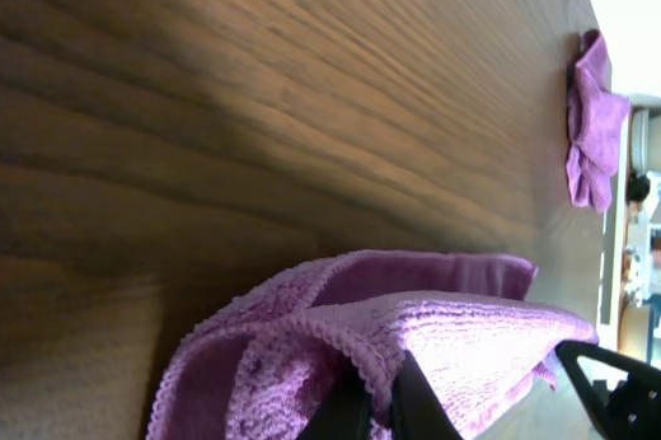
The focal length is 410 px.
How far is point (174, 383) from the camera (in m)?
0.11
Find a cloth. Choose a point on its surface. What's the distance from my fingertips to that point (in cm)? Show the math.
Where the fingertips would meet: at (373, 369), depth ~ 9.5 cm
Cloth: at (598, 107), depth ~ 49.0 cm
Ahead = object depth - fingertip depth = 49.0 - 9.5 = 39.5 cm
Right of the fingertips ~ 26.5 cm
Down from the fingertips ~ -17.2 cm
Straight-line distance = sqrt(ahead**2 + right**2 + down**2) = sqrt(39.5**2 + 26.5**2 + (-17.2)**2) = 50.6 cm
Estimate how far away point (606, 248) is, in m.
1.11
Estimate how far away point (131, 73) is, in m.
0.10
